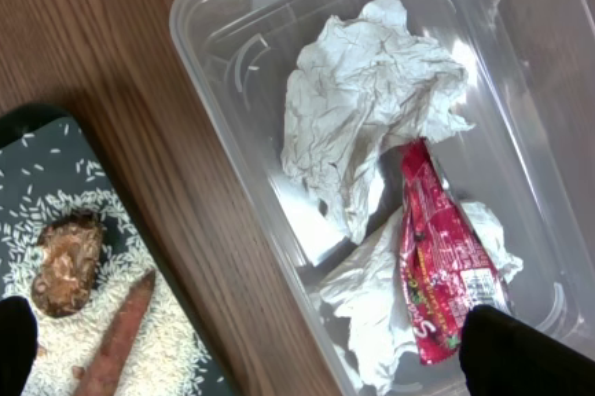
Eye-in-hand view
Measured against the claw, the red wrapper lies right.
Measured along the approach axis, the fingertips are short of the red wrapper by 142 mm.
